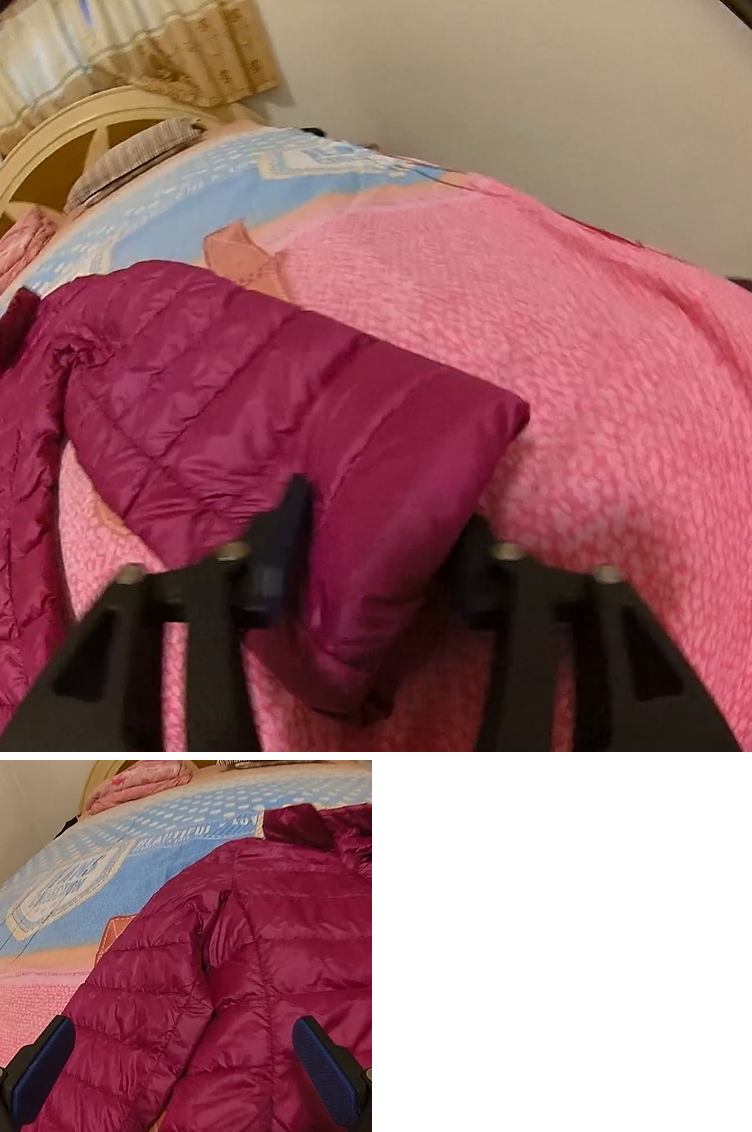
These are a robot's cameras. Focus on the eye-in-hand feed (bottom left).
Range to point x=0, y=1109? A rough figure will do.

5 cm

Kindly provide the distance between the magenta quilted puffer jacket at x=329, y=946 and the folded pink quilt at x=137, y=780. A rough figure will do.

129 cm

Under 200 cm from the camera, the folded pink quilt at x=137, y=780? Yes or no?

yes

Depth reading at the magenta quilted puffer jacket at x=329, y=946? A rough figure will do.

18 cm

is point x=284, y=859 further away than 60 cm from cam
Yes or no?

no

